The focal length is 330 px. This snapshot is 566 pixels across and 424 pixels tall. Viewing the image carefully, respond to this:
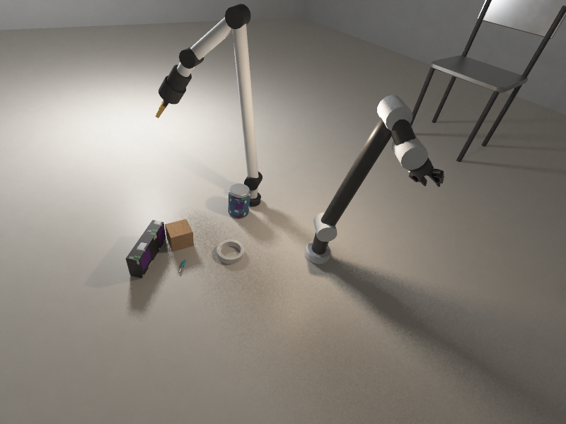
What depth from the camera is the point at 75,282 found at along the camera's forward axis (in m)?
1.066

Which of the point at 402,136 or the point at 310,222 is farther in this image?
the point at 310,222

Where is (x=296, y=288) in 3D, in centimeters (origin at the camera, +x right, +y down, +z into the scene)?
(4.8, 26.8, 115.9)

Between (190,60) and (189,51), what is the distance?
2.7 centimetres

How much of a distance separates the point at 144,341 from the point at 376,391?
66.9cm

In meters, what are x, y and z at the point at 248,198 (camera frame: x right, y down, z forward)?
(-0.139, -0.053, 1.348)

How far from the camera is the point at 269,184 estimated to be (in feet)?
5.242

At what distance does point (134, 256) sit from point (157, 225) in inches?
6.01

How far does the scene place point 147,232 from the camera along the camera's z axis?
1.148 m

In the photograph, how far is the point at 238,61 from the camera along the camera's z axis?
1.097 metres

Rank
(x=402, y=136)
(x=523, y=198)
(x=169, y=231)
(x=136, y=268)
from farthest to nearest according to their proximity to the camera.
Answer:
(x=523, y=198)
(x=169, y=231)
(x=136, y=268)
(x=402, y=136)

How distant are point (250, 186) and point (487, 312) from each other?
1.005 m

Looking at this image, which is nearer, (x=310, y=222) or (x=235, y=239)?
(x=235, y=239)

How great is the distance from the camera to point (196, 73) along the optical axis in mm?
2573

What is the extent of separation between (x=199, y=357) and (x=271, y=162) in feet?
3.511

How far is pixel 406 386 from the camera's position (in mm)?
950

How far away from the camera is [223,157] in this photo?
172.4 cm

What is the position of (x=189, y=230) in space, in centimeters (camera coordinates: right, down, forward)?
(-33.9, 6.5, 120.4)

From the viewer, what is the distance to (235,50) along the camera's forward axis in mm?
1079

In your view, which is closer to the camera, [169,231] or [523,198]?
[169,231]

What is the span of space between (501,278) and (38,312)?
1.623 metres

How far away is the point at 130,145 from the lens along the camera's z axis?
1.701m

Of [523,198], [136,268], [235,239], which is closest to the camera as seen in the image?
[136,268]
